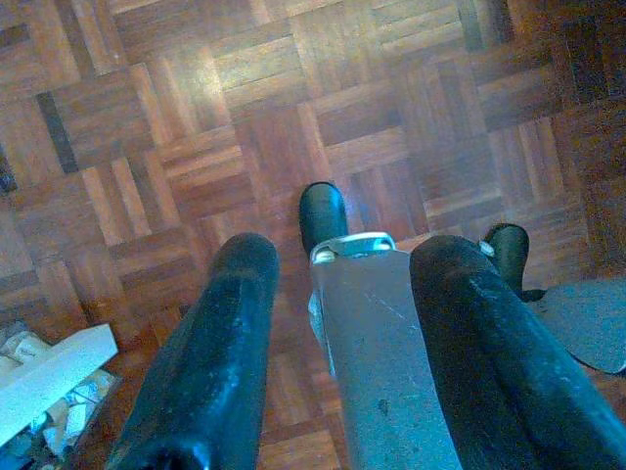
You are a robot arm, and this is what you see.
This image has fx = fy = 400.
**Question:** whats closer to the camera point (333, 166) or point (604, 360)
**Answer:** Pretty sure it's point (604, 360).

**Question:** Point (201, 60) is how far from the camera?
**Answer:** That's 61.2 cm.

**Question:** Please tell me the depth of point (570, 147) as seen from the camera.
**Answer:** The depth is 62.8 cm.

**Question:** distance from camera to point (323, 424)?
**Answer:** Maybe 68.5 cm.

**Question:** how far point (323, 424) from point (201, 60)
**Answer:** Roughly 63.3 cm in a straight line.

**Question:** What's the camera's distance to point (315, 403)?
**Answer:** 68.2 cm.

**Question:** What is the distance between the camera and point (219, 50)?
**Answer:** 61.1 cm from the camera.

